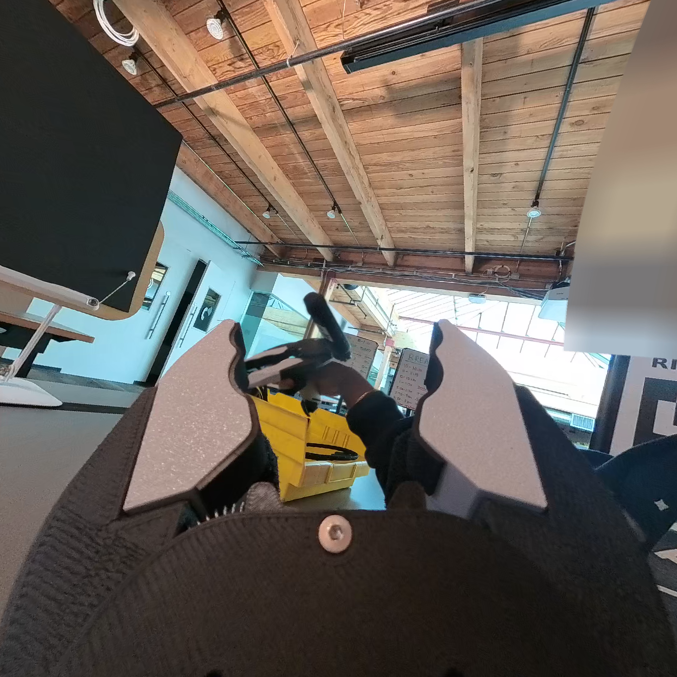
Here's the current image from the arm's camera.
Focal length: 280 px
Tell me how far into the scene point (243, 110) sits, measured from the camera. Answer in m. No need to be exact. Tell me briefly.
Point (243, 110) lies at roughly 3.13 metres from the camera.
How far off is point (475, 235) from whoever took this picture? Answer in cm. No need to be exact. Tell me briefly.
The camera is separated from point (475, 235) by 389 centimetres.
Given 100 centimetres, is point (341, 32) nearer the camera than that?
no
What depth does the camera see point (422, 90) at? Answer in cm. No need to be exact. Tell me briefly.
The z-distance from the camera to point (422, 90) is 239 centimetres.
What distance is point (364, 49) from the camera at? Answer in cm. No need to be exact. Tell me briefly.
The depth of point (364, 49) is 190 centimetres.
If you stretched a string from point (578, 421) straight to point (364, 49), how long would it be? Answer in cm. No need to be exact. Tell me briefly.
The segment joining point (578, 421) and point (364, 49) has a length of 544 centimetres.
